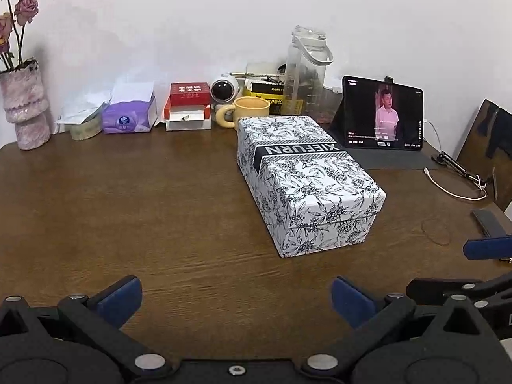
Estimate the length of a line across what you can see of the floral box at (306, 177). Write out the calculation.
True size ~ 18.2 cm
Edges: (255, 201), (351, 157)
Size in the image = sqrt((351 - 255)**2 + (201 - 157)**2) = 106 px
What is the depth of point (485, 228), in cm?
49.1
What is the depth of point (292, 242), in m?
0.411
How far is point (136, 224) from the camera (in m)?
0.470
